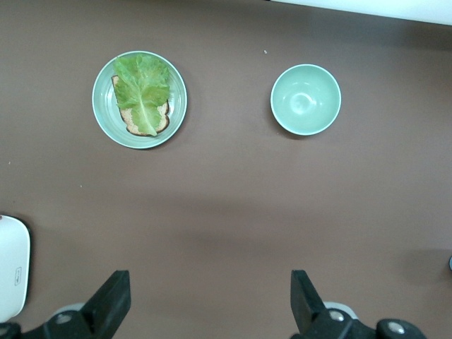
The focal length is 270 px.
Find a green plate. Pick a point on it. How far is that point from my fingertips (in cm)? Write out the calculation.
Where the fingertips would meet: pixel (211, 276), depth ≈ 16.4 cm
Green plate: pixel (106, 109), depth ≈ 58.2 cm
Ahead = object depth − fingertip depth = 58.2 − 16.4 = 41.8 cm
Right of the fingertips ≈ -25.0 cm
Down from the fingertips ≈ -19.6 cm
Straight-line distance = √(ahead² + right² + down²) = √(41.8² + (-25.0)² + (-19.6)²) = 52.5 cm
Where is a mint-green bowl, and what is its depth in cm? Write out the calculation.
Pixel: (305, 98)
Edges: (305, 64), (305, 135)
Apparent size = 135 − 64 = 71 px
Actual size ≈ 13.7 cm
Distance = focal length × actual size ÷ apparent size = 270 × 13.7 ÷ 71 = 52.1 cm
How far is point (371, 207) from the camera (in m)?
0.584
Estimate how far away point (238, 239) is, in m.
0.600
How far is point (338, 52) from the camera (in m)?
0.564
